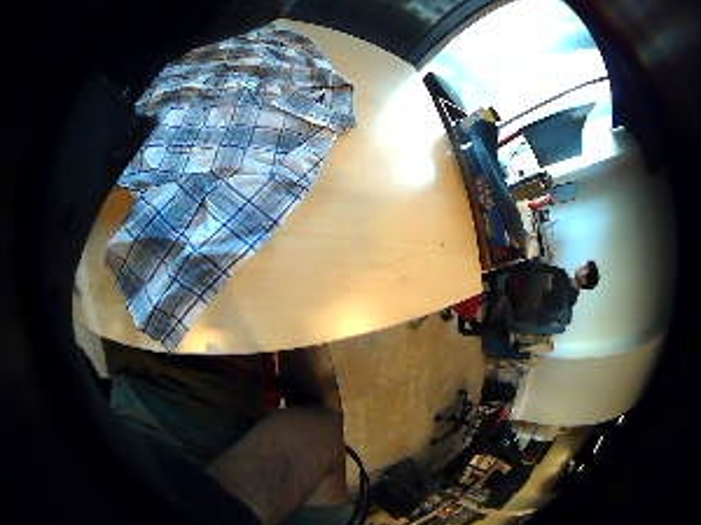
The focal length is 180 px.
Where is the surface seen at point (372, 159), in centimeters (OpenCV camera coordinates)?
(3.4, -15.6, 24.6)

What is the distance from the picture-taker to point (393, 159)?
0.882 ft

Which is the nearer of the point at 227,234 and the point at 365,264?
the point at 227,234

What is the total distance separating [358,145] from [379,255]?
0.169 m

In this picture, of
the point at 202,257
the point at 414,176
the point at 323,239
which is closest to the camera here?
the point at 202,257

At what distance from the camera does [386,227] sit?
0.242 meters

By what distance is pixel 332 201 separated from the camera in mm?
207

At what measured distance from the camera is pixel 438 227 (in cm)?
29.9

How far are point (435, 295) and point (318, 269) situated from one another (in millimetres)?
196

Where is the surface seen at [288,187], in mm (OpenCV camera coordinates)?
(-69, -81, 182)

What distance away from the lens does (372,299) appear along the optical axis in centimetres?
22.1

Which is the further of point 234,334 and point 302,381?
point 302,381

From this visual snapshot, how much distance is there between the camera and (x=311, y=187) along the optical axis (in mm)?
195

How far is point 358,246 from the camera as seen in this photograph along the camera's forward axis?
218 millimetres

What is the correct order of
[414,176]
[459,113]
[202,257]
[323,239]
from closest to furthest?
[202,257], [323,239], [414,176], [459,113]

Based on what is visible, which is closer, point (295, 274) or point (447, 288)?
point (295, 274)

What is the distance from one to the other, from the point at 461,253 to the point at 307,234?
30.4 cm

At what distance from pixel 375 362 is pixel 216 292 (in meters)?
1.098

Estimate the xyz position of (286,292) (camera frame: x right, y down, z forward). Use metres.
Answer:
(-0.063, 0.031, 0.175)

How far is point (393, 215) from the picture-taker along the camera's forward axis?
251mm

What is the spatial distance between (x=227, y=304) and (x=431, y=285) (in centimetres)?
27.1

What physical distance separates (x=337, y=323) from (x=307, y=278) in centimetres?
5.9

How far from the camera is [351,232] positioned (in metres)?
0.216
